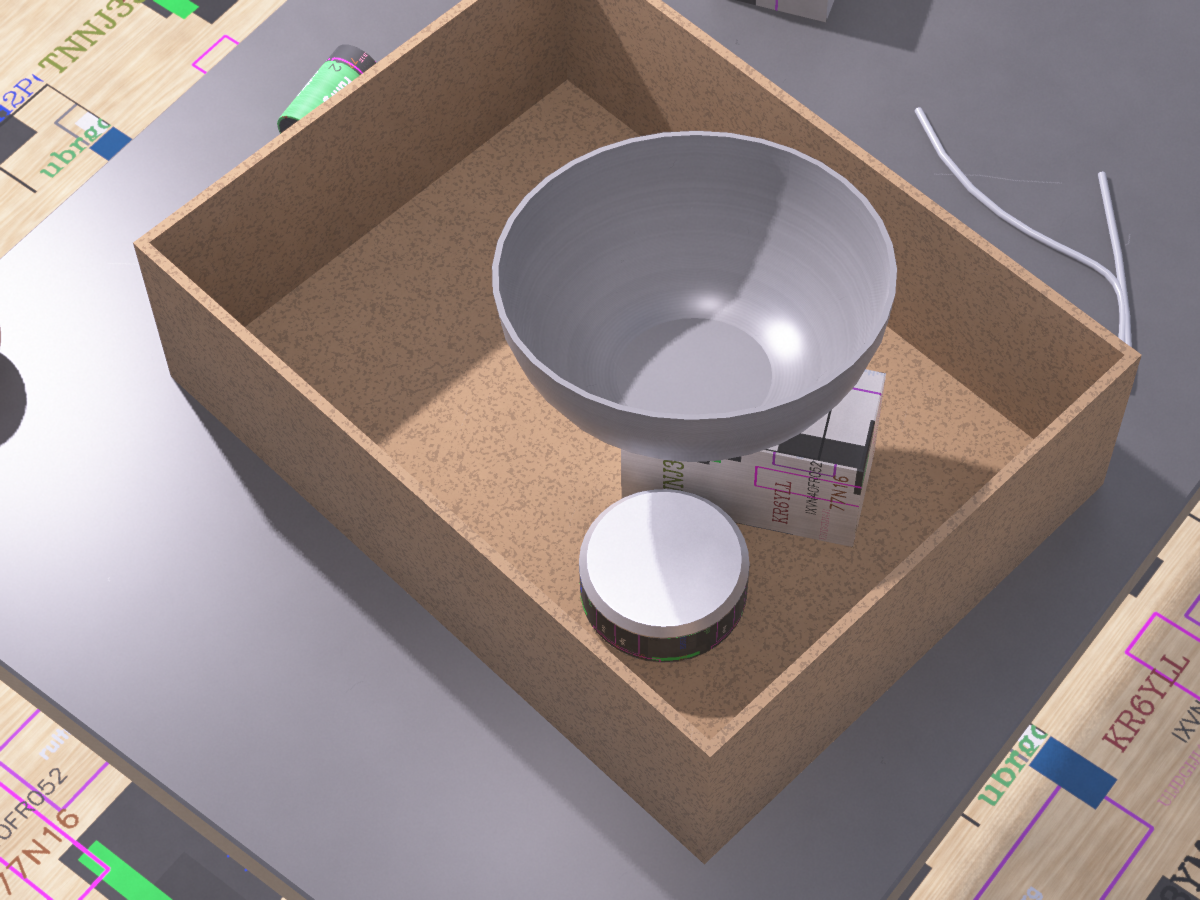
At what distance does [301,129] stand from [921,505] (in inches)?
14.75

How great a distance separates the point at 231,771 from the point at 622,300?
1.001 ft

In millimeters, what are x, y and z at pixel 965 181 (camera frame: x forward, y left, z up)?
(1420, -206, 151)

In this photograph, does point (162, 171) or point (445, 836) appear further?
point (162, 171)

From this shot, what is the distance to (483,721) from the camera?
125.0 cm

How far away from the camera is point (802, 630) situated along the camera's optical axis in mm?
1271

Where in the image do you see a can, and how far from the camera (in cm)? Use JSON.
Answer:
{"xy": [663, 575], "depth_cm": 124.9}

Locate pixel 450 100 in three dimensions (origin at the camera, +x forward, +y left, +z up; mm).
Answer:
(1386, 82, 192)

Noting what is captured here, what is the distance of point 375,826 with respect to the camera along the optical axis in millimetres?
1221

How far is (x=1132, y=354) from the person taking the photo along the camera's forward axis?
3.992 ft

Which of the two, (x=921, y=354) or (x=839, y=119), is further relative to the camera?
(x=839, y=119)

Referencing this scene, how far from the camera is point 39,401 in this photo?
1.355m

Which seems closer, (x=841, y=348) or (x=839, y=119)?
(x=841, y=348)

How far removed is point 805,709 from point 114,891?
1127 mm

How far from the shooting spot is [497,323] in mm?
1374

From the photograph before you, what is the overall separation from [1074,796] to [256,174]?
1149 mm

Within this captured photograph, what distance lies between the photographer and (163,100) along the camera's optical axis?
2.606m

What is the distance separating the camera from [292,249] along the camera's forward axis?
136.2cm
